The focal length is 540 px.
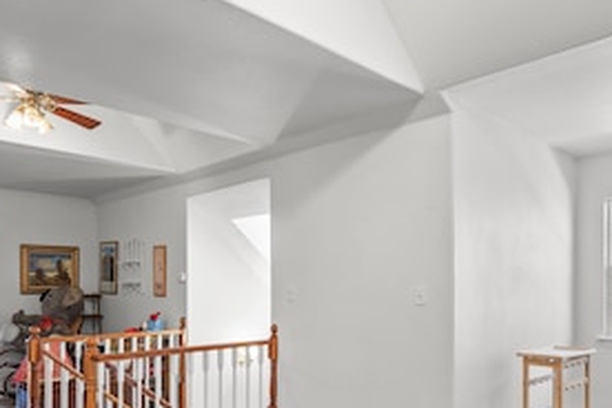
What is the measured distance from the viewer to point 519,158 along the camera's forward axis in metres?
4.12

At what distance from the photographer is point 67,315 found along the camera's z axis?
640 cm

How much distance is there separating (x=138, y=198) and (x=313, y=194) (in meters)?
3.27

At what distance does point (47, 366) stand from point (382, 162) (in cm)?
305

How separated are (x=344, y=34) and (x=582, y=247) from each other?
10.5 ft

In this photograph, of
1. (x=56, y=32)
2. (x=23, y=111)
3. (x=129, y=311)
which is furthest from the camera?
(x=129, y=311)

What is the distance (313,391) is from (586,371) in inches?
72.7

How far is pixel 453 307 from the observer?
10.7ft

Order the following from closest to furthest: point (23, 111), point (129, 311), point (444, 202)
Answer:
point (444, 202) < point (23, 111) < point (129, 311)

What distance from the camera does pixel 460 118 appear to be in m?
3.52

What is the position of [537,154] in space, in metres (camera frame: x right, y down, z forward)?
(1.74, -0.33, 4.37)

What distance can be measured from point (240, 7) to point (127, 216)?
503 centimetres

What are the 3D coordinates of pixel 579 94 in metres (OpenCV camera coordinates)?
(1.62, -0.61, 3.53)

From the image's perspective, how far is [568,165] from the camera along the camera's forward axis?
487 centimetres

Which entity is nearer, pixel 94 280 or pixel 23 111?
pixel 23 111

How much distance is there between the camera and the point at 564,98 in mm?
3602

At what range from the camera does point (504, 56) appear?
3057 millimetres

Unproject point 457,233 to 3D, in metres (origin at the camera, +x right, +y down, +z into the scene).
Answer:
(0.90, 0.21, 3.37)

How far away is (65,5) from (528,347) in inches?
145

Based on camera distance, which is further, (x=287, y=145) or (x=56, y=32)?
(x=287, y=145)

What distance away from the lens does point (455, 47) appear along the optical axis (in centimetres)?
312

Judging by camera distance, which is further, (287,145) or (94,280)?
(94,280)

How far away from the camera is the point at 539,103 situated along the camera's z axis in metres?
3.67
